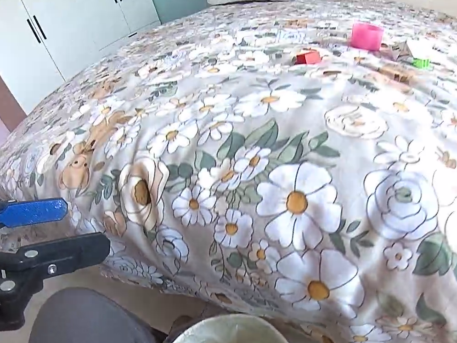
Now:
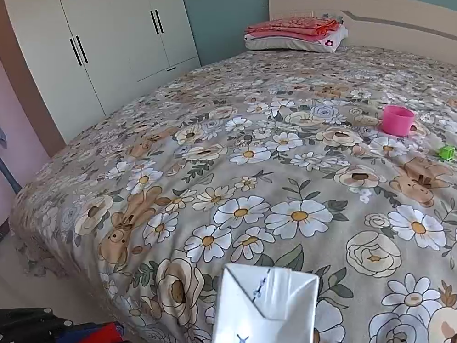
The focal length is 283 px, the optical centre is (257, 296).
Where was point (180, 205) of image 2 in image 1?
[143, 116]
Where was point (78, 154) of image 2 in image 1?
[41, 116]
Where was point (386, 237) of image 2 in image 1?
[367, 109]
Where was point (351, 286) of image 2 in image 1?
[336, 147]
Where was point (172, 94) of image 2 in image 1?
[134, 49]
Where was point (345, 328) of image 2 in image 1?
[336, 187]
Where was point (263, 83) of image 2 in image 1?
[226, 25]
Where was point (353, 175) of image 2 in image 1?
[325, 72]
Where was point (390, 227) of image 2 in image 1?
[370, 104]
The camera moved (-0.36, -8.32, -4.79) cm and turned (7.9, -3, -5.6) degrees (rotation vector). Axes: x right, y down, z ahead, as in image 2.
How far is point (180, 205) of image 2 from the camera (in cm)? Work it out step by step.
In image 1: (143, 116)
Lens distortion: too large to triangulate
Depth by eye ≈ 40.4 cm
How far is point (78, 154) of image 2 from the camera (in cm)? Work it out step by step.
In image 1: (41, 116)
Lens distortion: too large to triangulate
Depth by eye ≈ 72.7 cm
